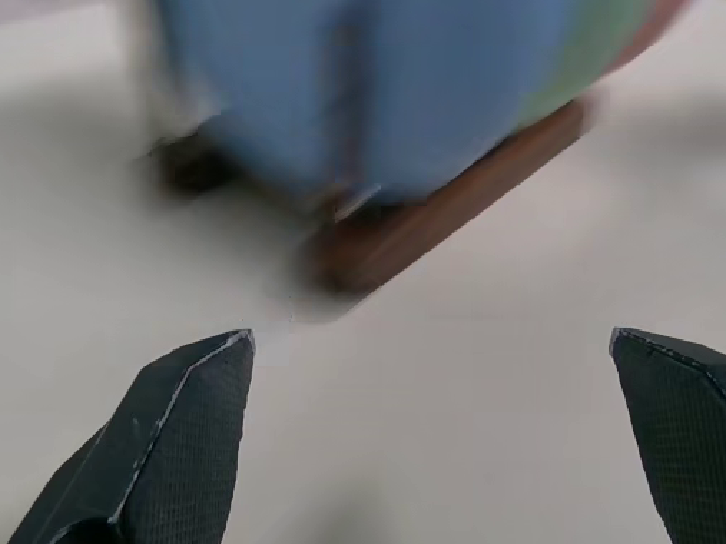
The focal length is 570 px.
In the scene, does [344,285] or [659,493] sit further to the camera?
[344,285]

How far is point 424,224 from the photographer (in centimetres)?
21.9

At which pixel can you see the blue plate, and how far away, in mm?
[394,69], 158 mm

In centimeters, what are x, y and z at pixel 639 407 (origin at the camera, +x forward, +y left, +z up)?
(9.1, -4.5, -2.2)

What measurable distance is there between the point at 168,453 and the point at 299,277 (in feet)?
0.49

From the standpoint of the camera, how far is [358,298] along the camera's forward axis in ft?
0.69

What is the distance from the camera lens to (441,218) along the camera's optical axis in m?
0.23

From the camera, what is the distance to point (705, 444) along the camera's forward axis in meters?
0.07

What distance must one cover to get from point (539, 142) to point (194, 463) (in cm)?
25.2

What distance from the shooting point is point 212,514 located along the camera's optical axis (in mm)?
79

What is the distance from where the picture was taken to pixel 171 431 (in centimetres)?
6.8

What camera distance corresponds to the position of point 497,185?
26.0 centimetres

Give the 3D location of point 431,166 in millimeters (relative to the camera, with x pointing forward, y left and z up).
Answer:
(188, -23, 34)

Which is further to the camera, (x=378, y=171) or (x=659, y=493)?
(x=378, y=171)

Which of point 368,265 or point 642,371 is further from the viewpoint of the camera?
point 368,265

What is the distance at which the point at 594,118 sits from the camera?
34.1 cm
